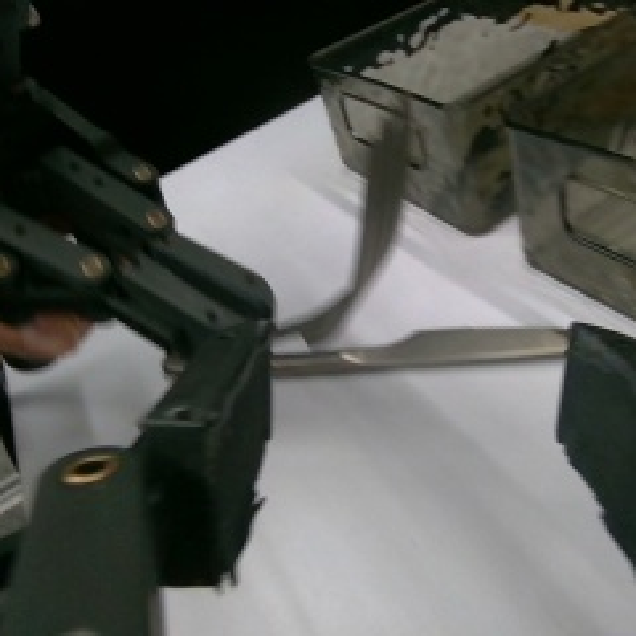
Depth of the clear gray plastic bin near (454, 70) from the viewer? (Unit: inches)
17.1

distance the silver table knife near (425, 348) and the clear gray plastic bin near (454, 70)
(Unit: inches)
10.6

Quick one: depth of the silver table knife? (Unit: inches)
10.2

